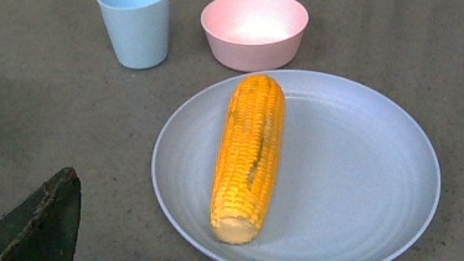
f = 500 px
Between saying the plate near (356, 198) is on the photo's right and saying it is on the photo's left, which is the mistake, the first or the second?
the second
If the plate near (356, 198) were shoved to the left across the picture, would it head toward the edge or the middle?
the middle
